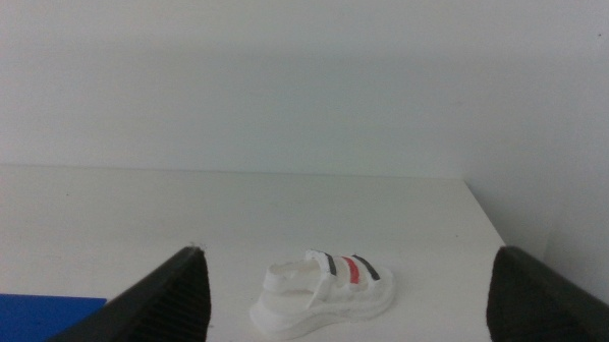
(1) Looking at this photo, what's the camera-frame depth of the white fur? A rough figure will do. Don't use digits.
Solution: Not in frame.
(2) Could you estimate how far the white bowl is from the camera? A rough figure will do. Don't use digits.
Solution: White bowl not found.
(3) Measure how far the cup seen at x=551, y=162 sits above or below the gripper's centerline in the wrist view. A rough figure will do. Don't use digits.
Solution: No cup visible.
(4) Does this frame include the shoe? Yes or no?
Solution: Yes.
